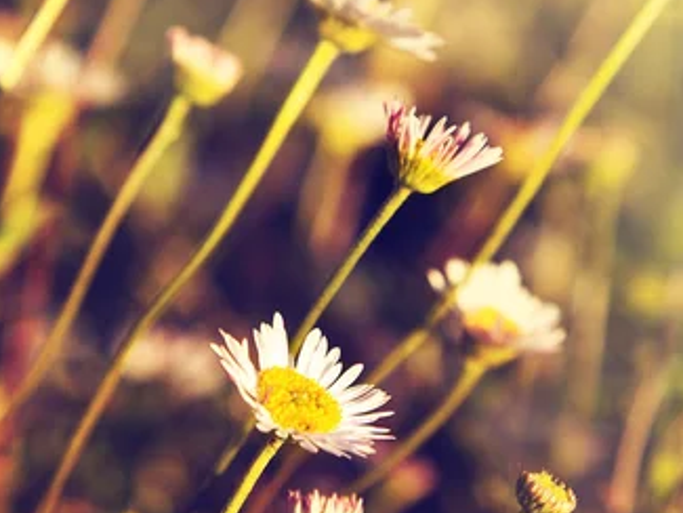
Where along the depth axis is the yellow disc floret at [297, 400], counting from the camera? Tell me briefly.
The yellow disc floret at [297, 400] sits 191 millimetres from the camera.

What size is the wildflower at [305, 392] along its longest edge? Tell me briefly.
Measured along its longest side, the wildflower at [305, 392] is about 19 millimetres.

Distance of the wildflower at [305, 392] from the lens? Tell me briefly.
The camera is separated from the wildflower at [305, 392] by 194 millimetres.

